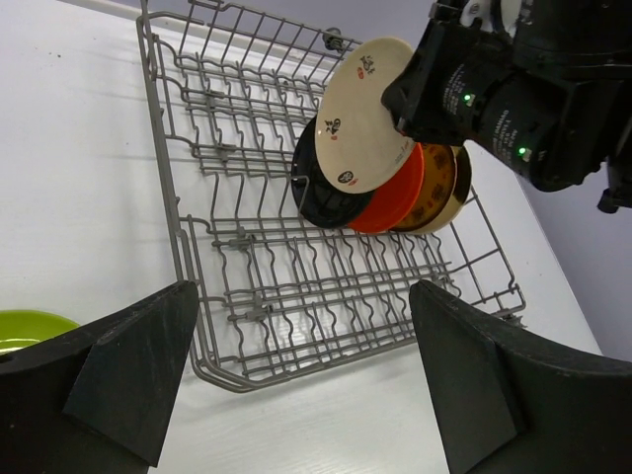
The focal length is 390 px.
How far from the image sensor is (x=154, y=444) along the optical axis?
11.1 cm

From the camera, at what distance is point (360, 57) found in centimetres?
39.1

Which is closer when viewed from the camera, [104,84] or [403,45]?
[403,45]

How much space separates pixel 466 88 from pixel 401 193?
0.712ft

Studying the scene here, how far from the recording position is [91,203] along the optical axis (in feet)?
1.23

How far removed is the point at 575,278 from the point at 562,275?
0.06m

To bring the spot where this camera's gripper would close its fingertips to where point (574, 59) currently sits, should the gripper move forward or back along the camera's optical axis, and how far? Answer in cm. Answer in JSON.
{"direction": "forward", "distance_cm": 2.7}

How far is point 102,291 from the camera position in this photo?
1.138 feet

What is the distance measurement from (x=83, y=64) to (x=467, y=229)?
1.967 feet

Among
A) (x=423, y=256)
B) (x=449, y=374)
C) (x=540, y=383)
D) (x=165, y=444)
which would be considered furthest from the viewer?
(x=423, y=256)

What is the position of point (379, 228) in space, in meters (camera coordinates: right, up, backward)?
(0.075, 0.017, -0.476)

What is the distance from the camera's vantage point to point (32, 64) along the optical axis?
0.41 meters

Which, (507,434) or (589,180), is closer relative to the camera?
(507,434)

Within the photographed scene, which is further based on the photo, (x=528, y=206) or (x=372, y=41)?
(x=528, y=206)

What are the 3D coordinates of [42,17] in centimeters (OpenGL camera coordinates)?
(-31.5, 25.7, -43.7)

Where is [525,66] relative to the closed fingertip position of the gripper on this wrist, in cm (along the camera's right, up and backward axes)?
(11.0, 10.5, -4.3)

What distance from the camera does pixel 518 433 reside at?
0.228 ft

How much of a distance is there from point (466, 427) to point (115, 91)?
49.2 centimetres

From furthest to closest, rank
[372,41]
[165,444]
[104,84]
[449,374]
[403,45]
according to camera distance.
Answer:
[104,84]
[372,41]
[403,45]
[165,444]
[449,374]

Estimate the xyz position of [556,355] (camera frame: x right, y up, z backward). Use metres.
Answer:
(0.045, -0.021, -0.073)

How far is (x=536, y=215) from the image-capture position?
85.5cm

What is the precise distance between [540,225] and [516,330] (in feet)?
2.69

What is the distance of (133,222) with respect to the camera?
388 mm

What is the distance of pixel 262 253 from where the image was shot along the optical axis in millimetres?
443

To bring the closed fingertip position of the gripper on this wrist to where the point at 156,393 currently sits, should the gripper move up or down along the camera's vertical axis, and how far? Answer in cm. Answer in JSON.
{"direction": "down", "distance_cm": 2.8}

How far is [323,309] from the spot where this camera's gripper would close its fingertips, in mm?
308

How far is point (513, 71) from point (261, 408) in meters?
0.34
